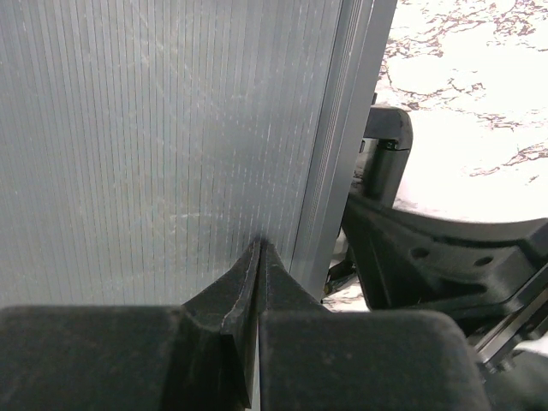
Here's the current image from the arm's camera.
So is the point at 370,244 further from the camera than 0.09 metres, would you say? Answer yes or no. Yes
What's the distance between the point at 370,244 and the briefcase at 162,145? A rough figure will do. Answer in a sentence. The segment joining the point at 370,244 and the briefcase at 162,145 has a length of 0.13 metres.
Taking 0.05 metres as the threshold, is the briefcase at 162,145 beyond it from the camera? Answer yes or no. Yes
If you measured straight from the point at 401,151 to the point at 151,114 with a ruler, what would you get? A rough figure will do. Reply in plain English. Straight-line distance, the point at 401,151 to the point at 151,114: 0.15 metres.
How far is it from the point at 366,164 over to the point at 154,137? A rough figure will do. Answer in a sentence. The point at 366,164 and the point at 154,137 sit about 0.15 metres from each other.
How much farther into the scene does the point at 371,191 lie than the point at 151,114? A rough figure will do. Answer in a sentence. Relative to the point at 151,114, the point at 371,191 is further back by 0.11 metres.
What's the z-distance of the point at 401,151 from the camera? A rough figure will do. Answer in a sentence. From the lens, the point at 401,151 is about 0.21 metres away.
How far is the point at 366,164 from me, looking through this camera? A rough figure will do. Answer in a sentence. The depth of the point at 366,164 is 0.23 metres.
